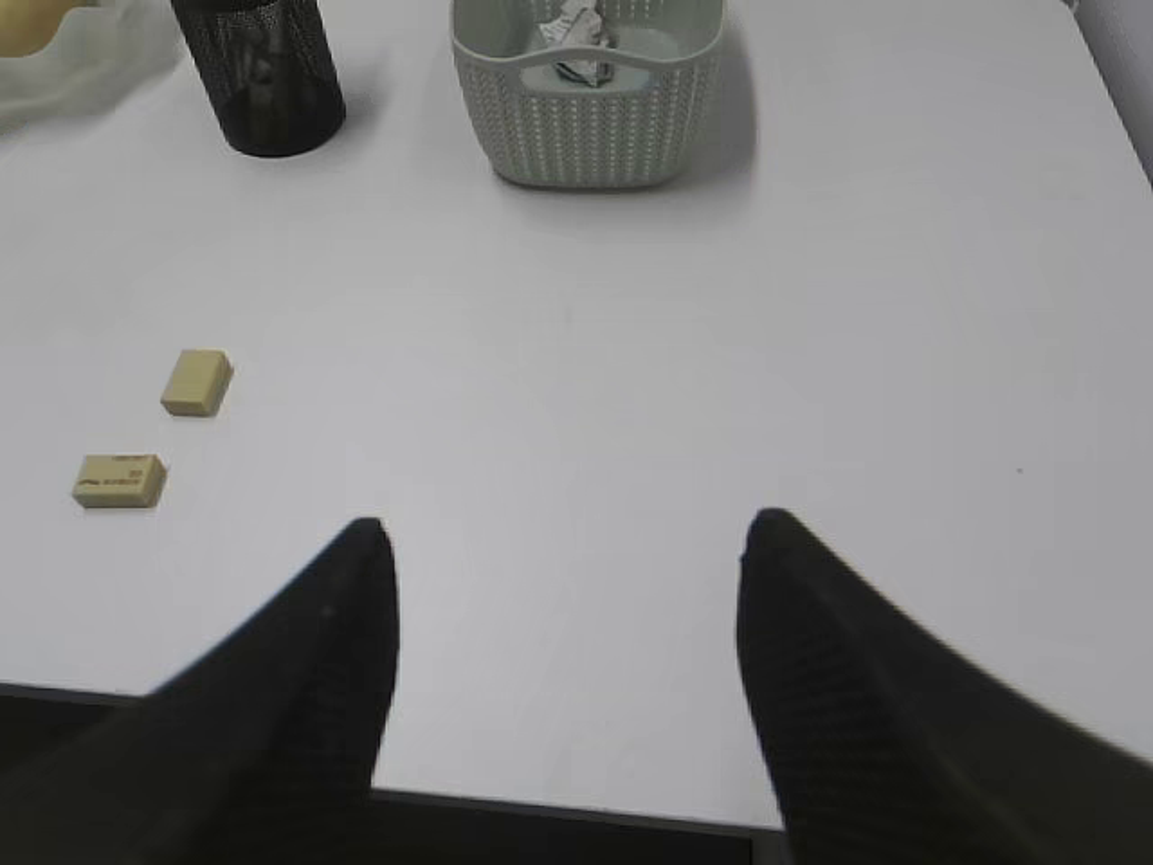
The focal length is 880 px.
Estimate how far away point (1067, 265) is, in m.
0.47
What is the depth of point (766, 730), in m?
0.11
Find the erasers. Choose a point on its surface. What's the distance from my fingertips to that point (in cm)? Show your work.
Where the fingertips would meet: at (571, 585), depth ≈ 12.1 cm
Erasers: at (195, 382), depth ≈ 42.1 cm
Forward = object depth - fingertip depth = 42.1 - 12.1 = 30.0 cm
Right of the fingertips ≈ -18.1 cm
Down from the fingertips ≈ -3.3 cm
Straight-line distance = √(forward² + right² + down²) = √(30.0² + (-18.1)² + (-3.3)²) = 35.2 cm
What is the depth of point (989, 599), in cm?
35.7
